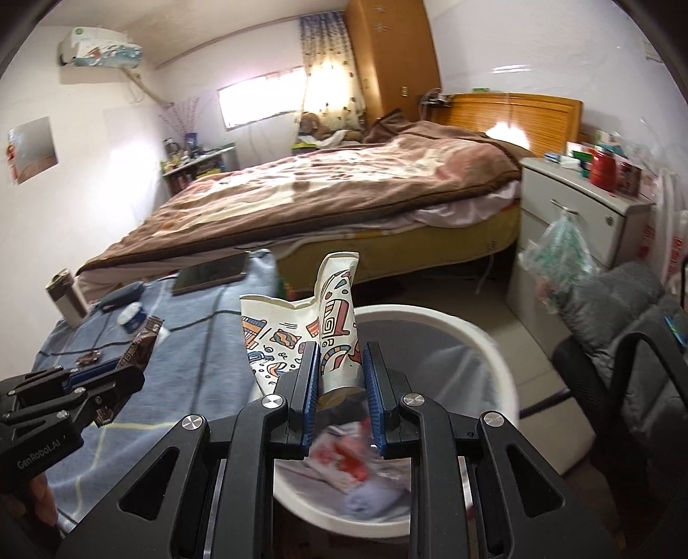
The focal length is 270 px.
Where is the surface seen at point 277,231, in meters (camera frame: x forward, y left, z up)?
(0.742, 0.172, 0.156)

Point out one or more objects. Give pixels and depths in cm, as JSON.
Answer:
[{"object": "crushed patterned paper cup", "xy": [331, 318], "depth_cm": 12.4}]

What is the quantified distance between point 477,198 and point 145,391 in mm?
927

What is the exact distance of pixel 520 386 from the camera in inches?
24.76

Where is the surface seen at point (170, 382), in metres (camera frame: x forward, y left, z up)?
(0.258, 0.200, -0.117)

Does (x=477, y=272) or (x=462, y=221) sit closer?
(x=462, y=221)

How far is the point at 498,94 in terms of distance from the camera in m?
0.939

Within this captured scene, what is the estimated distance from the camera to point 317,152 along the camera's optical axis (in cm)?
182.5

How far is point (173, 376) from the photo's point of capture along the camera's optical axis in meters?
0.266

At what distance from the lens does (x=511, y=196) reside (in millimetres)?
689

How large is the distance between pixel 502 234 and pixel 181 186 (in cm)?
279.3

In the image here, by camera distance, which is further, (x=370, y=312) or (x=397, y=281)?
(x=397, y=281)

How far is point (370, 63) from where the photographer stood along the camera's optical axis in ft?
5.155

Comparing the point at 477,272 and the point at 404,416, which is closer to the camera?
the point at 404,416

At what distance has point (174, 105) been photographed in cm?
200.8

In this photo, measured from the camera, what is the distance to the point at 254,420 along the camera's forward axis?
0.068 metres

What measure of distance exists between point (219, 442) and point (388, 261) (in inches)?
30.09

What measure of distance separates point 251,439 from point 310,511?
141 mm
